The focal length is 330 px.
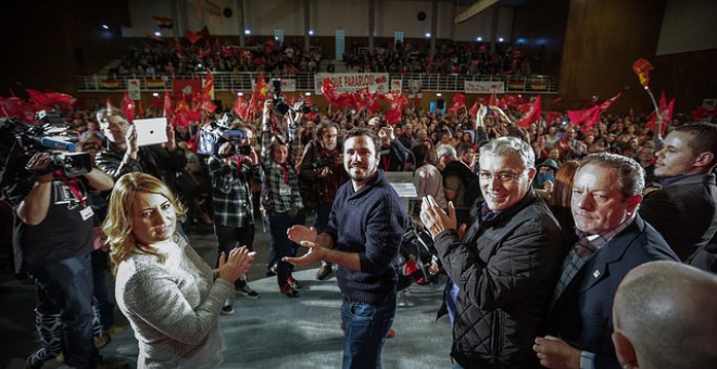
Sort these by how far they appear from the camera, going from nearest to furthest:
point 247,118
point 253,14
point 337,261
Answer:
1. point 337,261
2. point 247,118
3. point 253,14

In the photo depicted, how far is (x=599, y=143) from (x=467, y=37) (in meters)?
21.2

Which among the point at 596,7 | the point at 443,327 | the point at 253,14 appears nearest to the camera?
the point at 443,327

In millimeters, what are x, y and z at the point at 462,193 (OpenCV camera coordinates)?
(1170, 104, 3770)

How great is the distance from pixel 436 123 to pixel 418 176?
762 centimetres

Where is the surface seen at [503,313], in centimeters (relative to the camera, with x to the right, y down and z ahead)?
(65, 58, 150)

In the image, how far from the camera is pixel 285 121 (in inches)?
216

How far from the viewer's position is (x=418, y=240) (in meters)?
3.17

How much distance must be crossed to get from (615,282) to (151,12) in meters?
28.3

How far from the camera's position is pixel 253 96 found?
8172mm

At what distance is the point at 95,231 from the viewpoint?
2.73 metres

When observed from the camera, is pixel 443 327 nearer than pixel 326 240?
No

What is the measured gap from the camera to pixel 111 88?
17844mm

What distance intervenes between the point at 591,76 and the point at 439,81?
8.23m

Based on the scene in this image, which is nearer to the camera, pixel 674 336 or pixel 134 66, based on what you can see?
pixel 674 336

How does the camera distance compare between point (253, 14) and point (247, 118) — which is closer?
point (247, 118)

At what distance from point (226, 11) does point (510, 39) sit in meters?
20.2

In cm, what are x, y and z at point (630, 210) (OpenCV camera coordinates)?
(110, 10, 135)

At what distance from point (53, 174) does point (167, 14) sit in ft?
82.8

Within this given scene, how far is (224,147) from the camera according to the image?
3219mm

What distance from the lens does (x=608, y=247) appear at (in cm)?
130

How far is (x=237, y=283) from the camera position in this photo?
3811mm

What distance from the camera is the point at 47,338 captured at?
2561 mm
